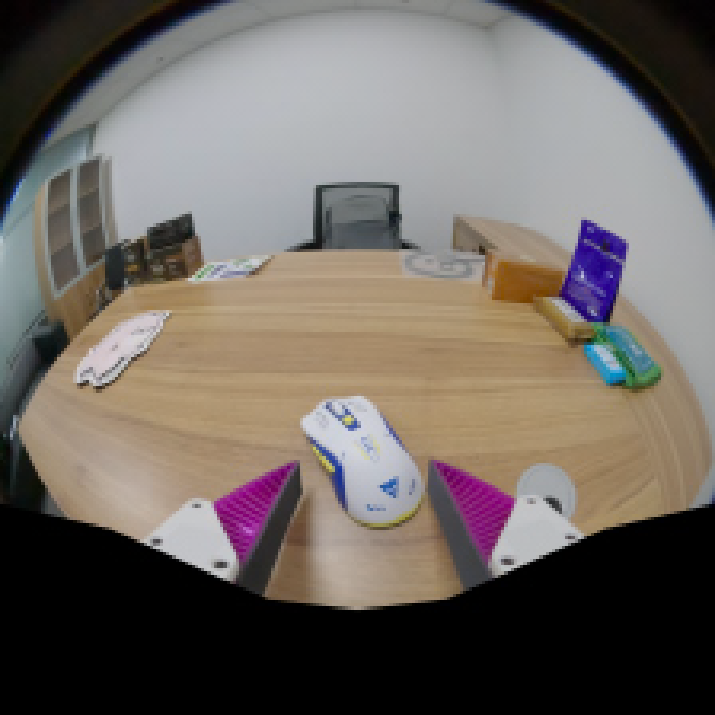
[request] I'm about to grab the mouse at (375,480). How wide is it in mm?
[reply] 53mm or so.
